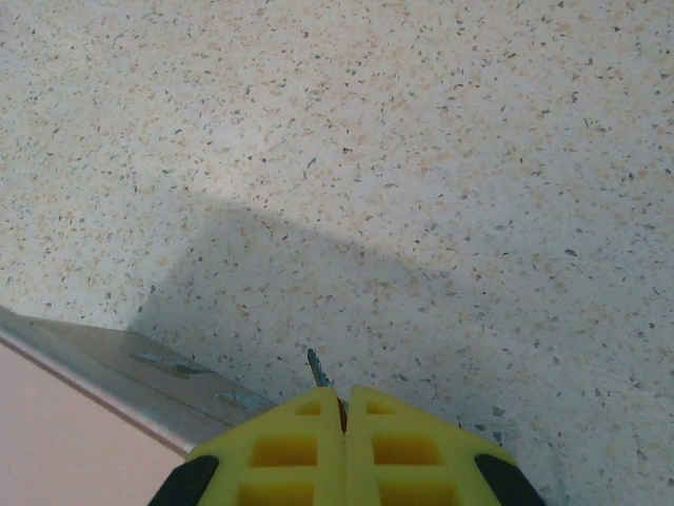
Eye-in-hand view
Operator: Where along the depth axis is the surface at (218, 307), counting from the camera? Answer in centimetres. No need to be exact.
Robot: 20 cm
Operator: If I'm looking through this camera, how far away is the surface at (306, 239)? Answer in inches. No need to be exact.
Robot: 8 in
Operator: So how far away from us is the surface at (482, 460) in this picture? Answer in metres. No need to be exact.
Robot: 0.06 m
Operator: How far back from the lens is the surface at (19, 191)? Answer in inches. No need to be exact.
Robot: 10 in
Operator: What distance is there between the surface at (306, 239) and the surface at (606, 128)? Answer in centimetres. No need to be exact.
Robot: 14 cm
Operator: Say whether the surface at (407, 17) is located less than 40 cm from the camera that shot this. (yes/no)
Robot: yes
